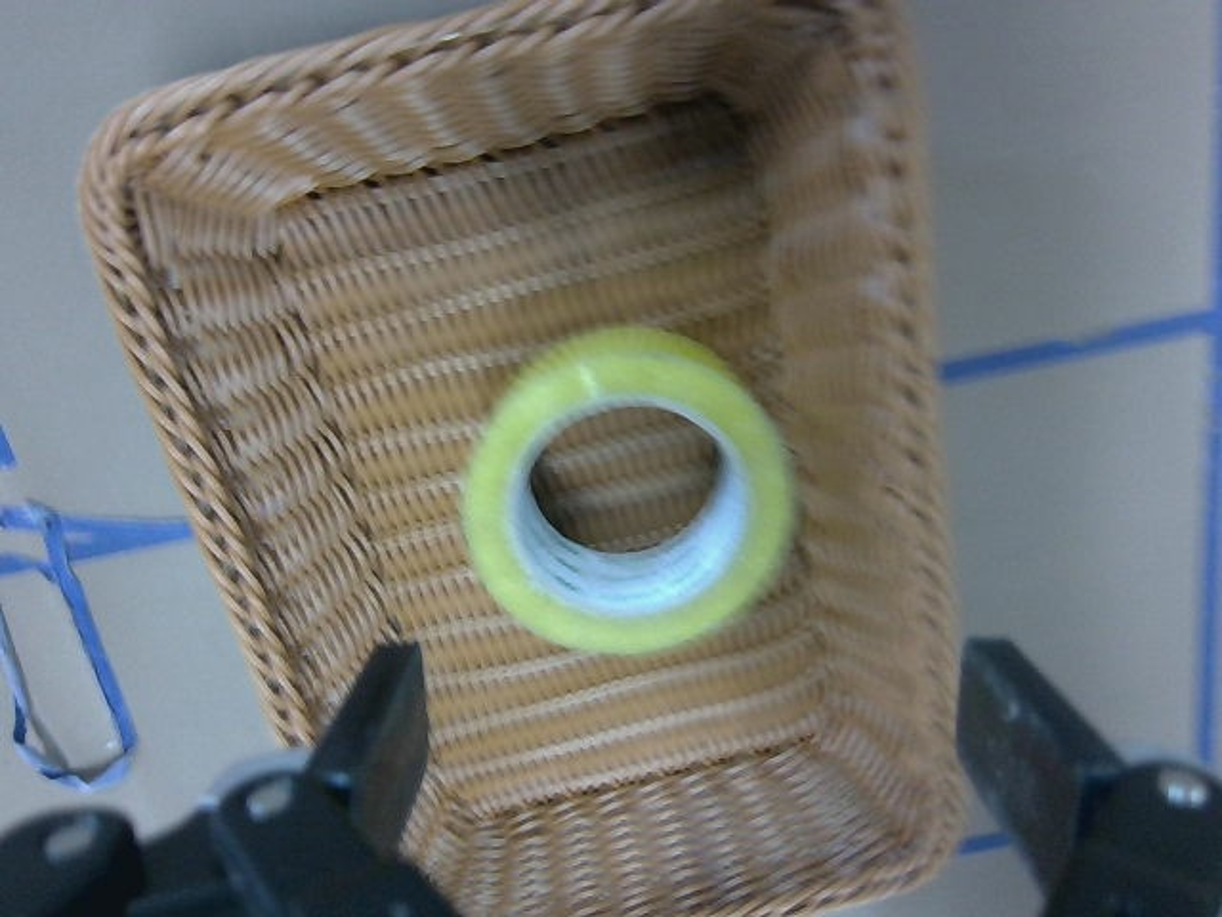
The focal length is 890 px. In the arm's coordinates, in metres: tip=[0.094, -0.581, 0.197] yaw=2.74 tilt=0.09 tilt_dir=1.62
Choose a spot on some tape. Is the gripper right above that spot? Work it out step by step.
Tape: at (592, 600)
Going straight down, the gripper lands at: (647, 417)
Offset right in the picture: about -0.021 m
Offset up in the picture: about -0.057 m
Picture right, in the arm's axes = (cos(yaw), sin(yaw)) = (cos(2.74), sin(2.74)) = (-0.920, 0.391)
Picture up, in the arm's axes = (-sin(yaw), cos(yaw)) = (-0.391, -0.920)
Move = offset right * picture right + offset up * picture up = -0.021 * (-0.920, 0.391) + (-0.057) * (-0.391, -0.920) = (0.042, 0.044) m
Goal = tip + move = (0.094, -0.581) + (0.042, 0.044) = (0.136, -0.537) m
Length of the move = sqrt(0.042^2 + 0.044^2) = 0.061 m
Lined up (within 0.02 m)? 0.061 >= 0.02, so no
